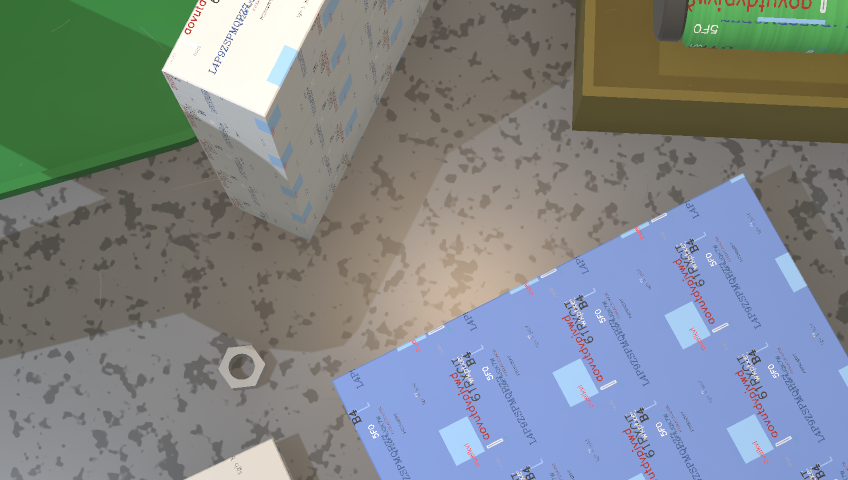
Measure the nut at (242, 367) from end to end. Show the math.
True size: about 3.0 cm
Edges: (228, 348), (256, 387)
Size in the image = sqrt((256 - 228)^2 + (387 - 348)^2) = 48 px
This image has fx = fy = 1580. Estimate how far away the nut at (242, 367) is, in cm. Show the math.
Distance = focal length * true size / size in the image = 1580 * 3.0 / 48 = 98.8 cm
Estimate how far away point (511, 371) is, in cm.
94.1
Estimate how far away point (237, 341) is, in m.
1.001
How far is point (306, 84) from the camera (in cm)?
80.0
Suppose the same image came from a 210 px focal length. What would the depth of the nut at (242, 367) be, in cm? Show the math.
Distance = focal length * true size / size in the image = 210 * 3.0 / 48 = 13.1 cm
